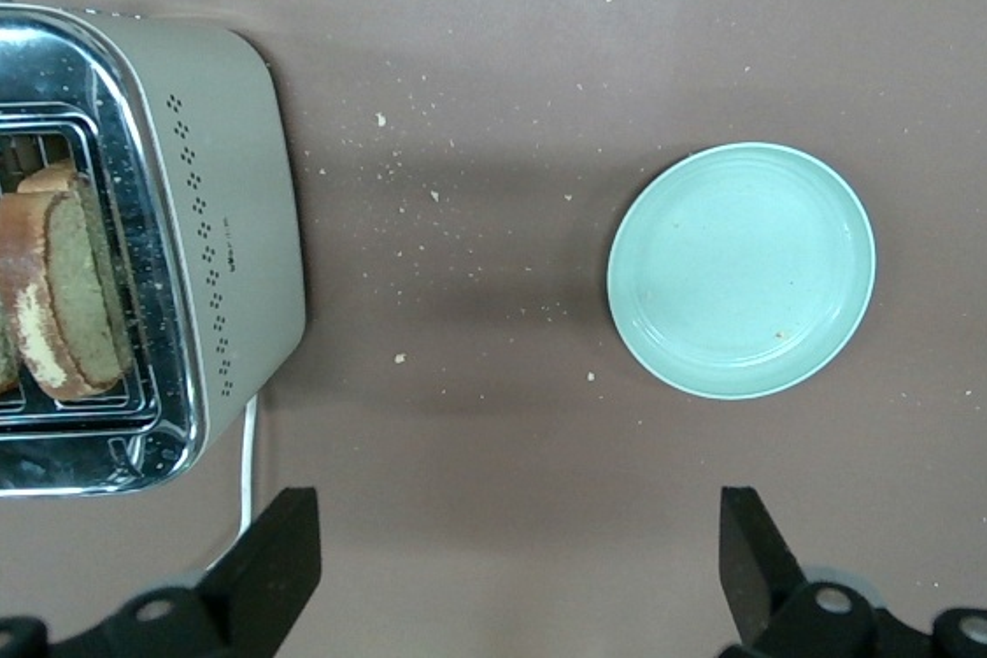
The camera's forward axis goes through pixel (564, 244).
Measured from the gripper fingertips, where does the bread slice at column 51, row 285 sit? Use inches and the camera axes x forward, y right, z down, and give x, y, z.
(4.7, -8.1, -1.8)
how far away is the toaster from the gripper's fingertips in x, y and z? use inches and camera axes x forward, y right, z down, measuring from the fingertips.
(6.3, -7.3, -5.1)
